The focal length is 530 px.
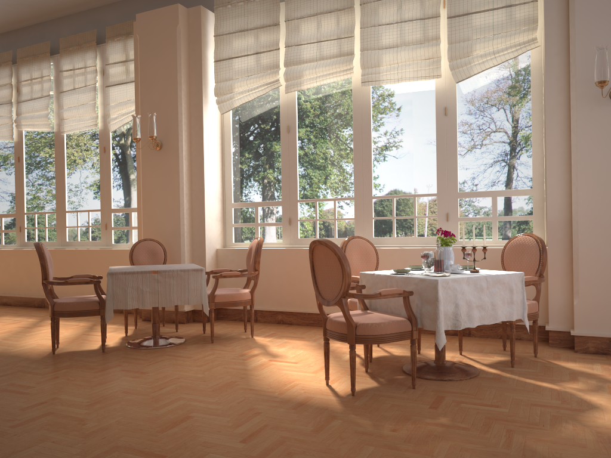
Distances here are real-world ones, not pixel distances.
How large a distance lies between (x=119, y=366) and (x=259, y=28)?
3.69 m

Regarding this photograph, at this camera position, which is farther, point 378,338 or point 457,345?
point 457,345

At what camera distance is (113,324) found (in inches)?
228

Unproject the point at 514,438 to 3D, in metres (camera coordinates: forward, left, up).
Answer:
(2.45, -0.97, -0.94)

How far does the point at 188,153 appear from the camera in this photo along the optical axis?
580 centimetres

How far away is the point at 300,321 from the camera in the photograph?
5.49m

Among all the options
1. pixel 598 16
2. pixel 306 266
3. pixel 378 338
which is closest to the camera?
pixel 378 338

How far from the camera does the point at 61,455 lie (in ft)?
7.69

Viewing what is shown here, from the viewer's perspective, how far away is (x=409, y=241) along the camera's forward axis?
514 cm

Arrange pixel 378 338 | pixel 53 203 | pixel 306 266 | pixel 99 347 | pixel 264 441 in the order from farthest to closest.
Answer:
1. pixel 53 203
2. pixel 306 266
3. pixel 99 347
4. pixel 378 338
5. pixel 264 441

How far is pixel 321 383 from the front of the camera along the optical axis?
339 cm

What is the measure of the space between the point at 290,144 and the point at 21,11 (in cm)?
442

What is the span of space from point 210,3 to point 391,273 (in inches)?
172

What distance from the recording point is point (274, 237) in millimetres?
5791

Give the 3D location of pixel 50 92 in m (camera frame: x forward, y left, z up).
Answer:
(7.28, 3.51, 1.96)

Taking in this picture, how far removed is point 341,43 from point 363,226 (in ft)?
5.97

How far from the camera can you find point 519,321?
3.70 meters

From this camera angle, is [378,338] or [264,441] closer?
[264,441]

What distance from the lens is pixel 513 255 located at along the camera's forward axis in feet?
13.6

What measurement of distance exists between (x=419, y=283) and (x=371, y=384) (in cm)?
71

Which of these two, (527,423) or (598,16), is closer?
(527,423)

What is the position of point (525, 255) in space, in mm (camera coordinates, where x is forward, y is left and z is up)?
(4061, -1692, -154)

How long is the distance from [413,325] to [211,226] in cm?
321
